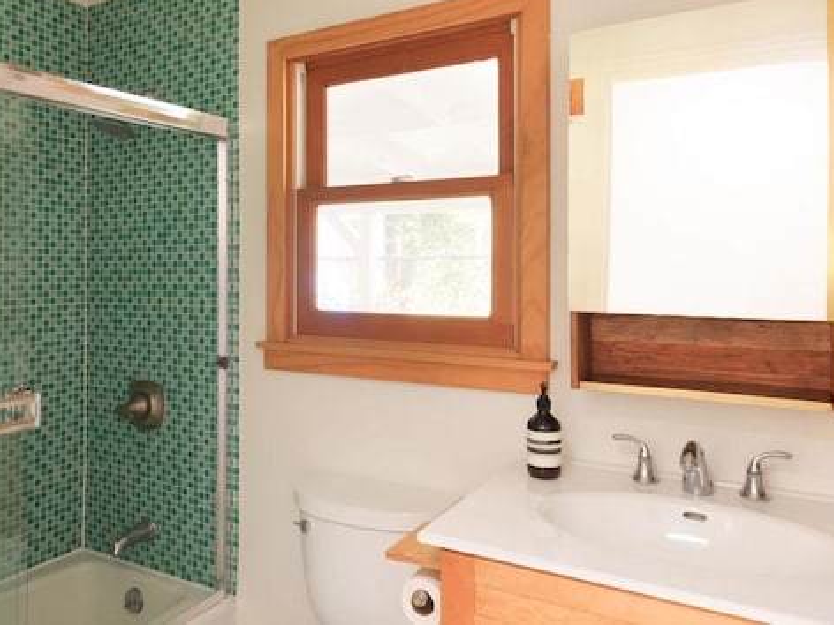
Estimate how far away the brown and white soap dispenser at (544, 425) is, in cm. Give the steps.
Opposite edges: (544, 383), (544, 480)
True span ≈ 21.3 cm
Apparent span = 480 - 383 = 97 px
Focal length ≈ 690 px
Distance = focal length * true span / apparent span = 690 * 21.3 / 97 = 151.5 cm
